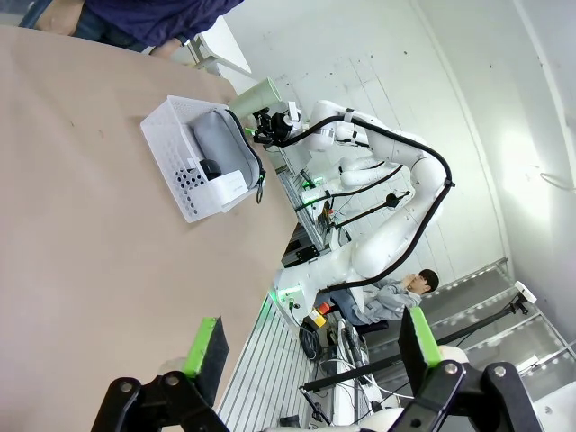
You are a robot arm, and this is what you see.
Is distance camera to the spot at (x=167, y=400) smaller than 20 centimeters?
yes

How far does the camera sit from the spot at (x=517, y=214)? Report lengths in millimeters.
That's 2442 millimeters.

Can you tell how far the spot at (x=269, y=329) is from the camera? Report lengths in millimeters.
Roughly 962 millimeters from the viewpoint.

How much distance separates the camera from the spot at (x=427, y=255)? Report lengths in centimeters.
Close to 316.2 centimeters.

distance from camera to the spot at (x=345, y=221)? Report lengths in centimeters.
Roughly 263.7 centimeters.

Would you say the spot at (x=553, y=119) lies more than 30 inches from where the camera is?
yes

